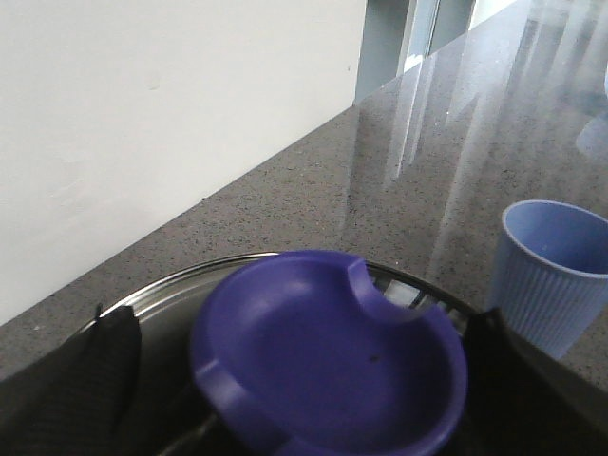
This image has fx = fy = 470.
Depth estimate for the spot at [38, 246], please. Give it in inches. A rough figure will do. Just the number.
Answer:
14
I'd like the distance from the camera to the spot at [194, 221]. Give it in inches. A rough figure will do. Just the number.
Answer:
19
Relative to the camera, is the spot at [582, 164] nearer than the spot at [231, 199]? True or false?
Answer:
false
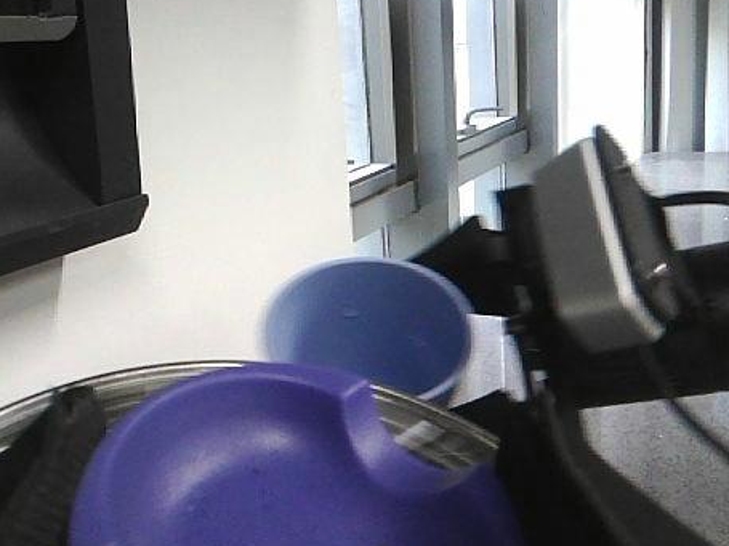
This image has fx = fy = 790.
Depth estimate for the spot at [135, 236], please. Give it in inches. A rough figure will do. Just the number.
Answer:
23
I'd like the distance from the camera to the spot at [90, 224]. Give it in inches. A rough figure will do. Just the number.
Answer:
18
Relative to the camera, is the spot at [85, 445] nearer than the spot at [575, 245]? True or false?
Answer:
true
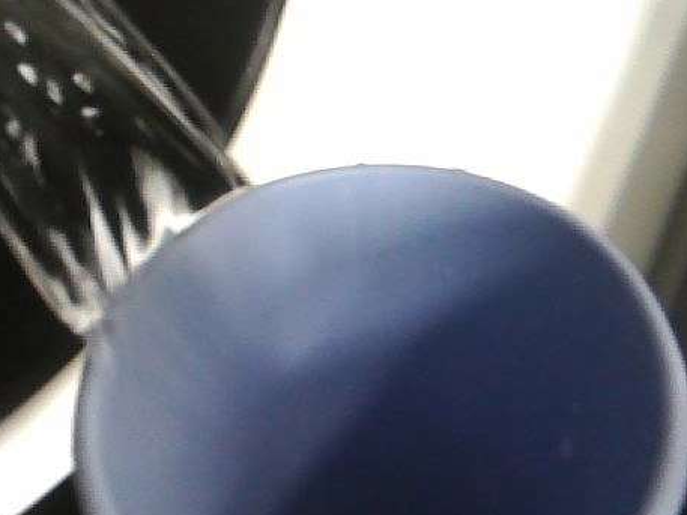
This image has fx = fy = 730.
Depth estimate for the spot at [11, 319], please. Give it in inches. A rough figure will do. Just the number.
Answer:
6
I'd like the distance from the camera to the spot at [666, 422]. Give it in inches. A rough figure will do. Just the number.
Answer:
3
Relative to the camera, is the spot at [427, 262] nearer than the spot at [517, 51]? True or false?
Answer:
true
